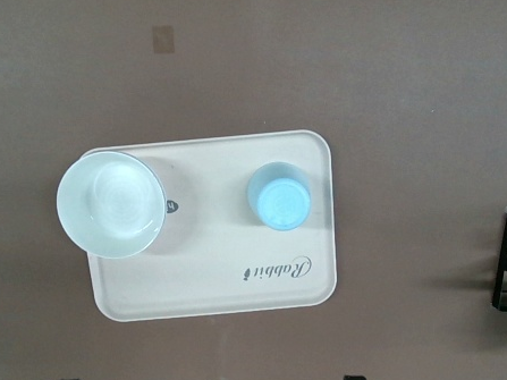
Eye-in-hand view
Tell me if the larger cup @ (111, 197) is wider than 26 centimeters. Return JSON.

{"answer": false}

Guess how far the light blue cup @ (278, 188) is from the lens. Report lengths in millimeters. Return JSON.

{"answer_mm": 447}

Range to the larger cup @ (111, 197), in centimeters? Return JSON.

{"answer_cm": 52.0}

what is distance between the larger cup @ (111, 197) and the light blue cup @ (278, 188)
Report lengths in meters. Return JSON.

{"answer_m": 0.205}

